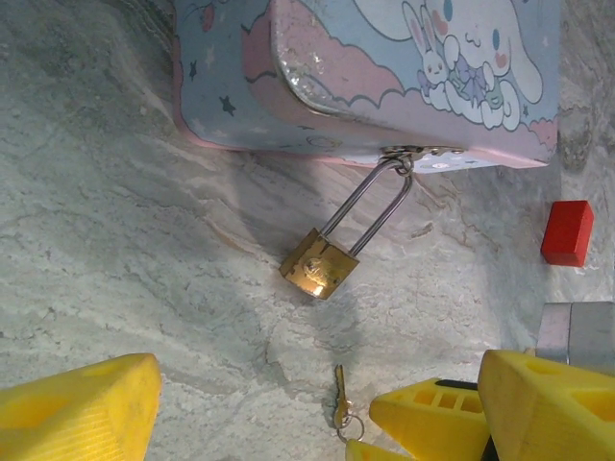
What's the depth of the point at 585,269 in this frame?
469 millimetres

Determine whether the point at 583,67 or the point at 422,99 is closer to the camera.
The point at 422,99

What is the direct line distance between the point at 519,384 and the point at 85,392?
85 millimetres

Is the point at 85,392 less than 30 millimetres from the camera? True or false?
False

Tell me how far into the scene the point at 157,352 sits, measured from the camera.
142 millimetres

Not the pixel distance, the real one: how far is the point at 157,352 from the point at 15,189?
73 millimetres

